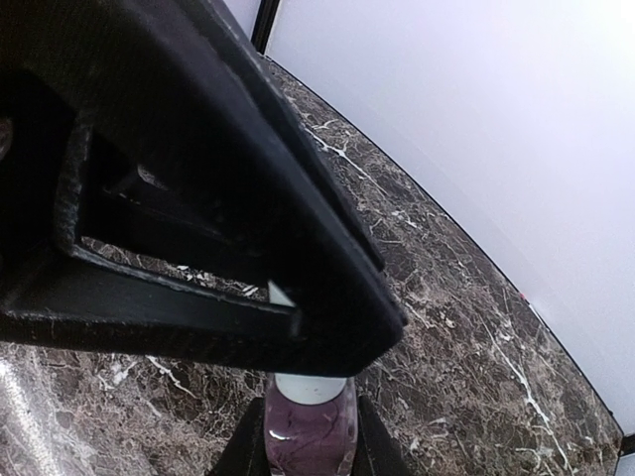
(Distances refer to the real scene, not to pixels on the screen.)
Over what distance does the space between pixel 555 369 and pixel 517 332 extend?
0.331ft

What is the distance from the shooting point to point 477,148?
48.4cm

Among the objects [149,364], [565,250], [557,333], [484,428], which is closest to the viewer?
[149,364]

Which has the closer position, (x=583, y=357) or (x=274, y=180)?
(x=274, y=180)

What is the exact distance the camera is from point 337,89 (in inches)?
25.00

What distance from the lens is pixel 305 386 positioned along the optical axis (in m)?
0.070

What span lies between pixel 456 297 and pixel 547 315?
0.227 m

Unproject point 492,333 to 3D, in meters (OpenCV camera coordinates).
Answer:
(0.255, 0.131, 0.411)

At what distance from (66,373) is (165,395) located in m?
0.093

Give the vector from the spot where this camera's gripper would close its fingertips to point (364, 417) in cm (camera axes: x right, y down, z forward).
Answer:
(1.4, -0.8, -1.8)

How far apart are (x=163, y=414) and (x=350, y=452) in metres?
0.243

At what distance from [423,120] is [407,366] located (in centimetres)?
40.1

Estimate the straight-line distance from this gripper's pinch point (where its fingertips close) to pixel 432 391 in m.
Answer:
0.300

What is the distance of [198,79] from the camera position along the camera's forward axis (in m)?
0.026

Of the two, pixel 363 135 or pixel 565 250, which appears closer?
pixel 565 250

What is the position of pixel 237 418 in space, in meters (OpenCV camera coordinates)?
(-0.061, 0.156, 0.263)

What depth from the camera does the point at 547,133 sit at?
39.2 cm

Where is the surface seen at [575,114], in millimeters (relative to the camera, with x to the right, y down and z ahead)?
(373, -173, 349)

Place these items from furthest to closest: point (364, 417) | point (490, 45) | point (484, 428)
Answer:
1. point (490, 45)
2. point (484, 428)
3. point (364, 417)

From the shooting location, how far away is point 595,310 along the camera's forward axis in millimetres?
410

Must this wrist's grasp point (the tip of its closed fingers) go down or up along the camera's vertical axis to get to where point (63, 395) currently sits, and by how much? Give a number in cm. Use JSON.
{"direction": "down", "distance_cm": 8.2}

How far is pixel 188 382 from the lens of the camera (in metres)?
0.268

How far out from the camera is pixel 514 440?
12.56 inches

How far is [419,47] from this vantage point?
0.482 meters

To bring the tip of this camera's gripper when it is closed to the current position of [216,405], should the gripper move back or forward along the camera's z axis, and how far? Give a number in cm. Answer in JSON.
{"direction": "forward", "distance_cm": 17.1}

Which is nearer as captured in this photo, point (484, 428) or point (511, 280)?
point (484, 428)

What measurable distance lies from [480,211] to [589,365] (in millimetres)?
360
